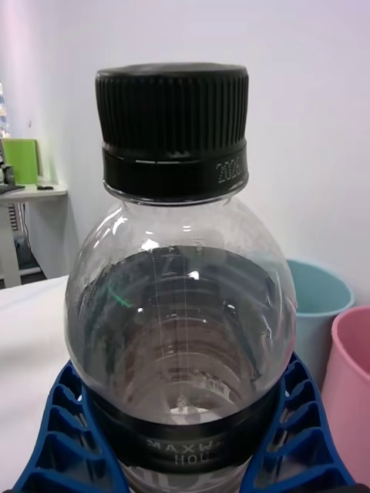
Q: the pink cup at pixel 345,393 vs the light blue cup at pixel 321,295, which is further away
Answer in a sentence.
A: It's the light blue cup.
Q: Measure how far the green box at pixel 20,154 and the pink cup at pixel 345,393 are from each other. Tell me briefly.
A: Approximately 1832 mm.
